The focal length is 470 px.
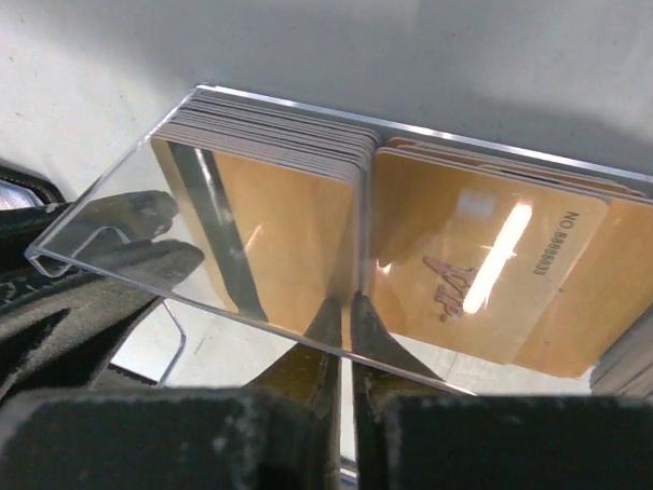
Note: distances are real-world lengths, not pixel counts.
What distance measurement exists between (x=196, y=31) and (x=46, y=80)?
6.9 centimetres

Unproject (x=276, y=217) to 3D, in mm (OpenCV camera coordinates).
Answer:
(-12, -7, 118)

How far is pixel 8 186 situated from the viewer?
20.8cm

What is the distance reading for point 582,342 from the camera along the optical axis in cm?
12.8

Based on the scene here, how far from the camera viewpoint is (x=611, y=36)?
82mm

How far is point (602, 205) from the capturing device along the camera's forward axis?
0.321ft

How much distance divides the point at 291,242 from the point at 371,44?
0.051 metres

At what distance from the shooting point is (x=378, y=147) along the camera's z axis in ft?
0.372

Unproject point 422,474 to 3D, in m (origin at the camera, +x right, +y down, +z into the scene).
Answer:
(0.006, 0.015, 0.031)

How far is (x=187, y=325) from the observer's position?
281mm

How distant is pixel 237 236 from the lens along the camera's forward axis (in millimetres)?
126

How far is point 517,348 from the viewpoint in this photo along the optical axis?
0.455 ft

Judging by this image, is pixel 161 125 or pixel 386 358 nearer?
pixel 386 358

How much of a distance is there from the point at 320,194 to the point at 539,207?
1.98 inches

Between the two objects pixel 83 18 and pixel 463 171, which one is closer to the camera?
pixel 463 171

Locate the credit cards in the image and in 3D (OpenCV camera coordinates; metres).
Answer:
[263,229], at (-0.016, -0.004, 0.121)

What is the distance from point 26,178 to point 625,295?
231 millimetres
